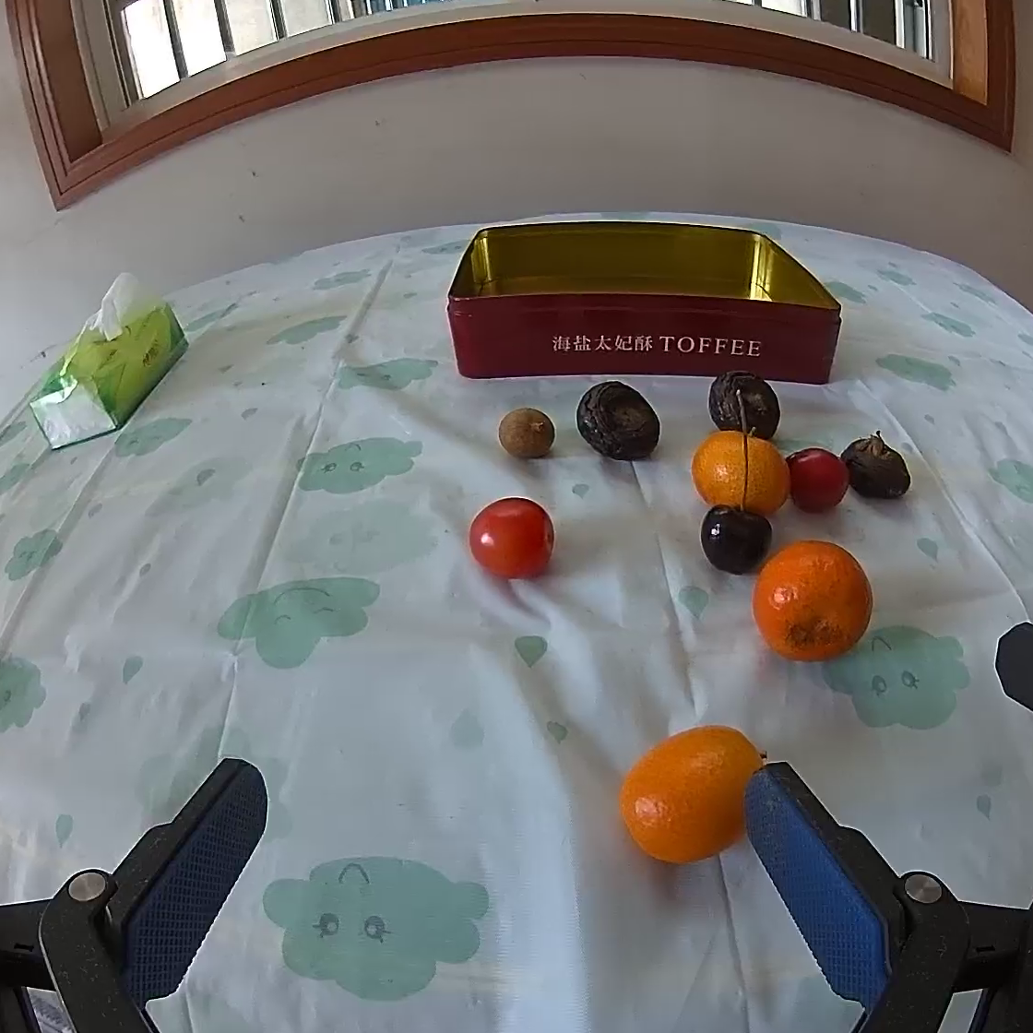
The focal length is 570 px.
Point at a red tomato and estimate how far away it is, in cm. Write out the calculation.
Pixel: (508, 534)
Endpoints: (469, 538), (553, 538)
Span in pixels = 553 - 469 = 84 px
Physical span ~ 3.1 cm
Depth = focal length * physical span / span in pixels = 570 * 3.1 / 84 = 21.0 cm
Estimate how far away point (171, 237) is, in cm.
63.1
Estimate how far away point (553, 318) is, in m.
0.285
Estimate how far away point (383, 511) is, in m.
0.251
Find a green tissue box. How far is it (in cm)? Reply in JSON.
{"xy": [124, 350], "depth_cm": 35.3}
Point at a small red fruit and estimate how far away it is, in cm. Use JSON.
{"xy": [815, 475], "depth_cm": 21.3}
